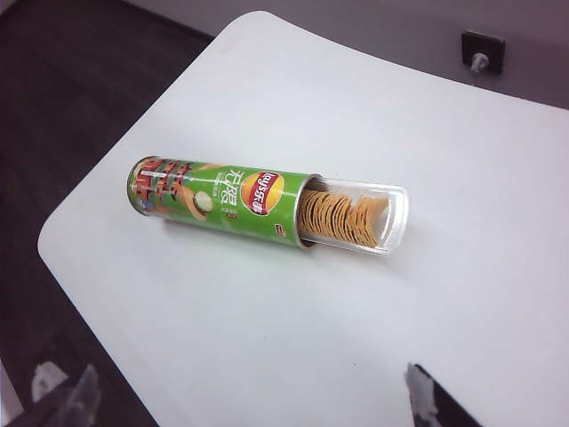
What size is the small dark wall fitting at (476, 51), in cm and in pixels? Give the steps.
Actual span: about 8.7 cm
Edge pixels: (462, 49), (504, 56)
Span in pixels = sqrt((504 - 462)^2 + (56 - 49)^2) = 43 px
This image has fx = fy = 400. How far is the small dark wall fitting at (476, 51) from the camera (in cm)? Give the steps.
Depth = focal length * actual span / span in pixels = 400 * 8.7 / 43 = 80.9 cm
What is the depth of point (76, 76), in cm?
215.0
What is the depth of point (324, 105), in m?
0.481
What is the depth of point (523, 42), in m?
0.763
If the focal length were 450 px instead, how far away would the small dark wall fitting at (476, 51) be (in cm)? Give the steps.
Depth = focal length * actual span / span in pixels = 450 * 8.7 / 43 = 91.0 cm
